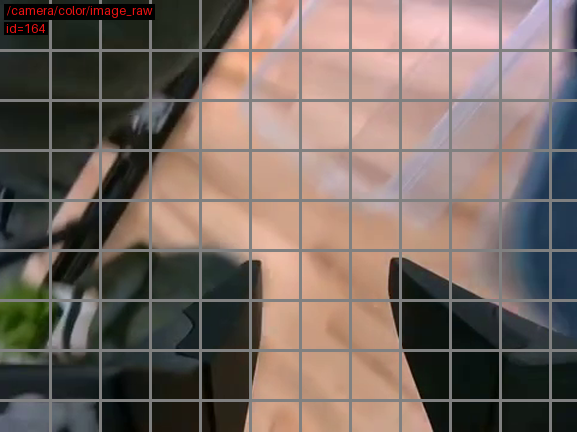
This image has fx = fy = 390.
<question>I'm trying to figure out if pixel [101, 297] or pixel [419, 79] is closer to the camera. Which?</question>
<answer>pixel [419, 79]</answer>
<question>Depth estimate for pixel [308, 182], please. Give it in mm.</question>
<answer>approx. 471 mm</answer>
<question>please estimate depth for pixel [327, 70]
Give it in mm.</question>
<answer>approx. 509 mm</answer>
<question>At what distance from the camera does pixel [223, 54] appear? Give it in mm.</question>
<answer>approx. 643 mm</answer>
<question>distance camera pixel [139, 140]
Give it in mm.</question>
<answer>approx. 629 mm</answer>
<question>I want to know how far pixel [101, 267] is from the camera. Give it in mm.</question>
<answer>approx. 619 mm</answer>
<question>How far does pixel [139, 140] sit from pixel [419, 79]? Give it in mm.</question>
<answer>approx. 435 mm</answer>
